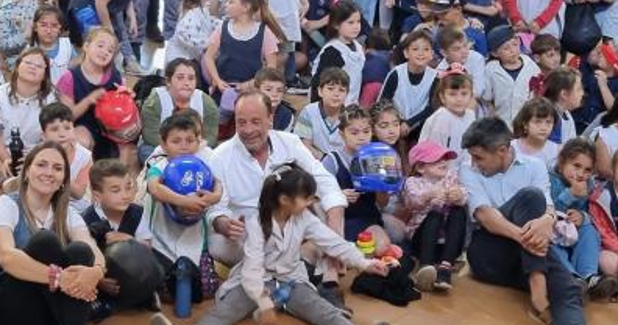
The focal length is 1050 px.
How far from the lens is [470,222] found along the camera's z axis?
4.78 meters

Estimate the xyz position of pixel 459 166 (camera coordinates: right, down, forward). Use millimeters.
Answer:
(679, 16, 4815)

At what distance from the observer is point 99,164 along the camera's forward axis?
14.2ft

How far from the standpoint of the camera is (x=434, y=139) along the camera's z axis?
5.21 metres

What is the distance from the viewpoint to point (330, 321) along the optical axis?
163 inches

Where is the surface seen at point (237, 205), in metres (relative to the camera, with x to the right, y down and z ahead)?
(-0.30, 0.18, 4.44)

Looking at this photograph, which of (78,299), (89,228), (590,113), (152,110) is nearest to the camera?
(78,299)

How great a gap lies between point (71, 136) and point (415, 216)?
158cm

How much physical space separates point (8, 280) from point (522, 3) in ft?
13.1

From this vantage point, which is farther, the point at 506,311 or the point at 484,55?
the point at 484,55

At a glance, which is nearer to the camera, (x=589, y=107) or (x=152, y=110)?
(x=152, y=110)

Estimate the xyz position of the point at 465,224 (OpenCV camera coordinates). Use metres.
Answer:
(0.70, 0.27, 4.75)

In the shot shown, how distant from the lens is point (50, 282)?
3614 millimetres

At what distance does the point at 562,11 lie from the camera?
6710 mm

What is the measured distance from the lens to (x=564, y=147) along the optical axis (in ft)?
15.8

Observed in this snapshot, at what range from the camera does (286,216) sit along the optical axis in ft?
13.7

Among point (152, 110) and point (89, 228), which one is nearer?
point (89, 228)

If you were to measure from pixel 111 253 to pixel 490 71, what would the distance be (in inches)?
107

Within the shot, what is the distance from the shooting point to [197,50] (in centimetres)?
615

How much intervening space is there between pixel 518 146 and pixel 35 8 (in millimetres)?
2975

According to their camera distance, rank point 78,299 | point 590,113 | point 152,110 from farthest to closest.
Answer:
1. point 590,113
2. point 152,110
3. point 78,299

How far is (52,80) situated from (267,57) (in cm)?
127

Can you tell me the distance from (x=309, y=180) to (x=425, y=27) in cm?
219
